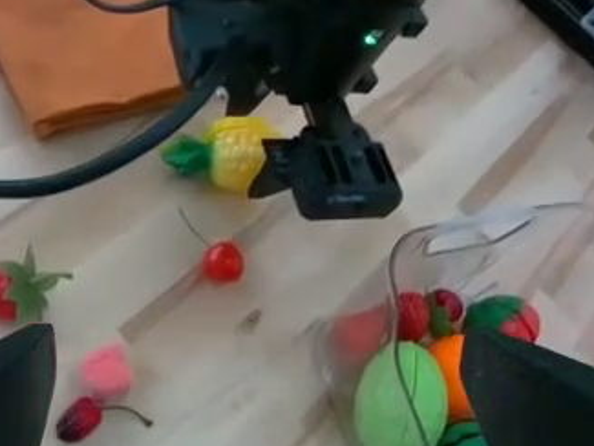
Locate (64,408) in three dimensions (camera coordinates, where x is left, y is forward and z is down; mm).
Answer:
(122, 294, 98)

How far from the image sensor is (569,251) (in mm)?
508

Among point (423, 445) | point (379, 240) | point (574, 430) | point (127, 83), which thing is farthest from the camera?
point (379, 240)

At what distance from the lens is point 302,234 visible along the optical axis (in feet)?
1.344

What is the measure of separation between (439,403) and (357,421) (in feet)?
0.150

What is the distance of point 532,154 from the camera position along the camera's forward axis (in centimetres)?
54.7

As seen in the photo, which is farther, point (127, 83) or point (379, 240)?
point (379, 240)

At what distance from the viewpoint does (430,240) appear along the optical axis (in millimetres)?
453

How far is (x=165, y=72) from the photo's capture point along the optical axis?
1.338ft

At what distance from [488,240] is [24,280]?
1.122 feet

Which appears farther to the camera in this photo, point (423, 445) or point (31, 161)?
point (31, 161)

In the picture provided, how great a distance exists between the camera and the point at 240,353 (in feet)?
1.151

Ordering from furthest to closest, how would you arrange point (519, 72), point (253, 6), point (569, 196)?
point (519, 72), point (569, 196), point (253, 6)

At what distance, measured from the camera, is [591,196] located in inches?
21.77

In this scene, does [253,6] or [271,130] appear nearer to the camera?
[253,6]

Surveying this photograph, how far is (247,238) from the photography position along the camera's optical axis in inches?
15.39

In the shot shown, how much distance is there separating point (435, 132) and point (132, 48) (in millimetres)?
255

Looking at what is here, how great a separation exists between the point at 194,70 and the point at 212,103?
0.170m

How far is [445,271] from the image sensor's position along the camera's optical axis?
1.461ft

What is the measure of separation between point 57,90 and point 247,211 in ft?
0.475

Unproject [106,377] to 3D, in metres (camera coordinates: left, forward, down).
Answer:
(0.097, 0.288, 0.079)

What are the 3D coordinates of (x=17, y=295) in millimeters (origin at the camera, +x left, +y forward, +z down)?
(143, 284, 37)

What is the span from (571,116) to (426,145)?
0.593 feet
